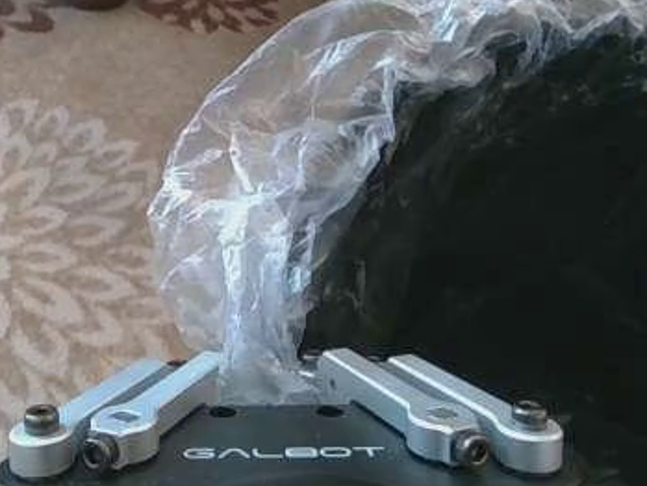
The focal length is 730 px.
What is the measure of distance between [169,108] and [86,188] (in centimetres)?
16.9

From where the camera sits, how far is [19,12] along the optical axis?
2.987 feet

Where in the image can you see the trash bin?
[590, 240]

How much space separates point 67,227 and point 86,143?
0.415 feet

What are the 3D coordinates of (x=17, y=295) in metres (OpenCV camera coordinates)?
(-0.271, 0.048, 0.625)

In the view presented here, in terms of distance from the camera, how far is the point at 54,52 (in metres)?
0.87

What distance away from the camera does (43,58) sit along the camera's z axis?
0.86m

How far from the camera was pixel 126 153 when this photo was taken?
780 millimetres

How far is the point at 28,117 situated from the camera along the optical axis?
78.0 cm

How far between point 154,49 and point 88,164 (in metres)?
0.24

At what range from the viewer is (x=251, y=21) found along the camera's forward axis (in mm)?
1019

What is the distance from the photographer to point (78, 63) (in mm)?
866

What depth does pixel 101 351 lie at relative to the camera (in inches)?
24.01

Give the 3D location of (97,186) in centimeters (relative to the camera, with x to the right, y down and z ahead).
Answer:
(-23.5, -5.8, 73.5)
